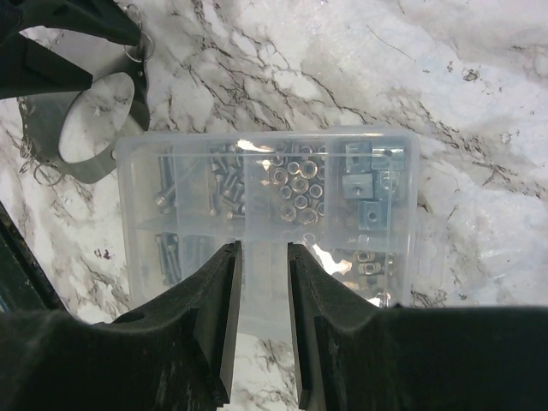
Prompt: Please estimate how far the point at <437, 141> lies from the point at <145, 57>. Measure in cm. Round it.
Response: About 23 cm

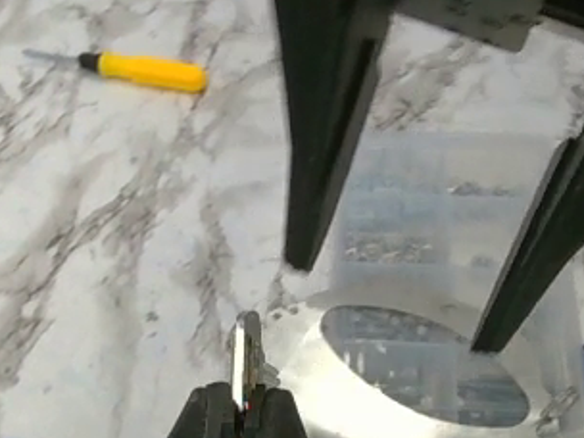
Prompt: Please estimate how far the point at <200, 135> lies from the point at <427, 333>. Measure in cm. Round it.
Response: About 23 cm

